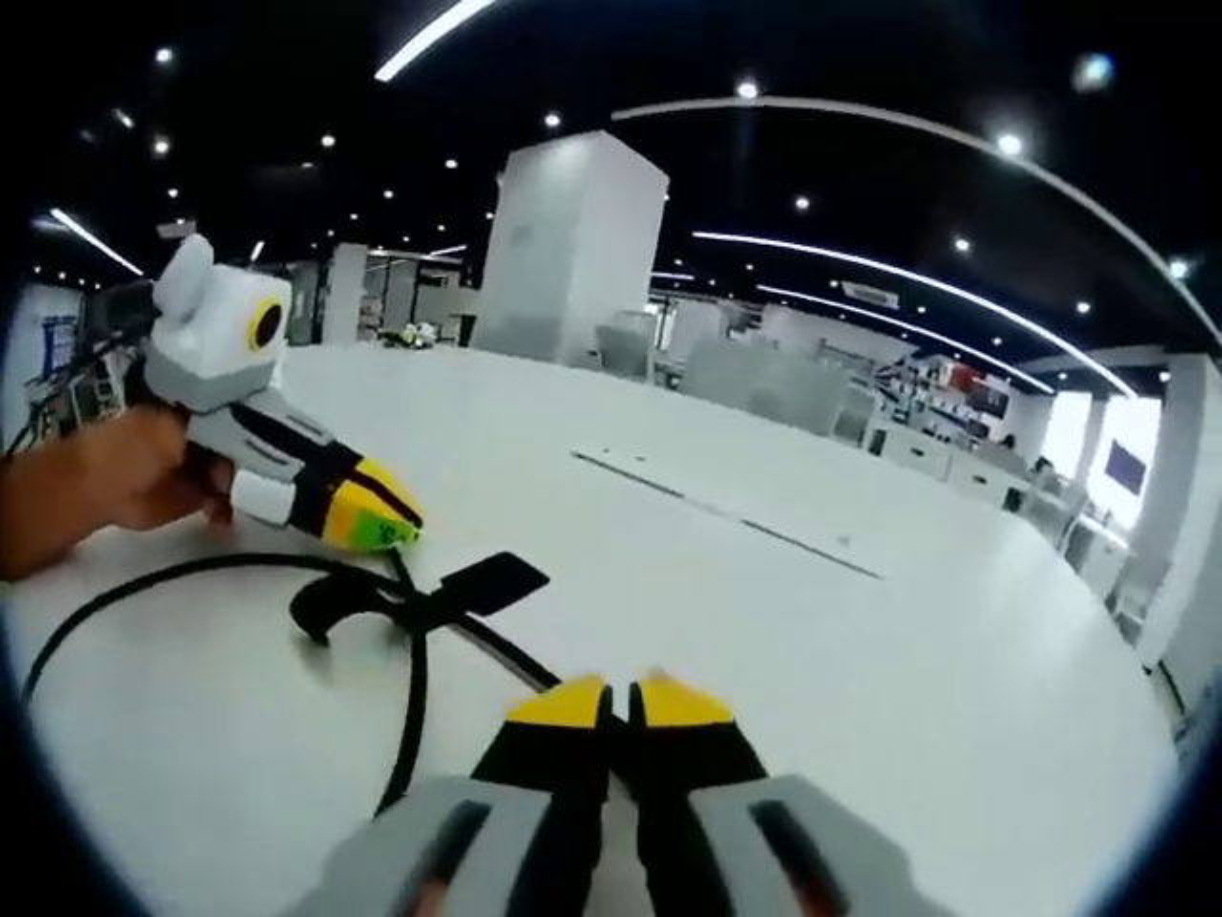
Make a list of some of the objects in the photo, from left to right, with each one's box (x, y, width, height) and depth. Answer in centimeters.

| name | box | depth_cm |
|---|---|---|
| gray office chair | [472, 315, 89, 48] | 290.2 |
| gray office chair | [596, 325, 55, 55] | 251.8 |
| gray office chair | [680, 338, 93, 73] | 101.5 |
| gray office chair | [748, 352, 104, 84] | 88.3 |
| gray office chair | [832, 384, 46, 63] | 178.4 |

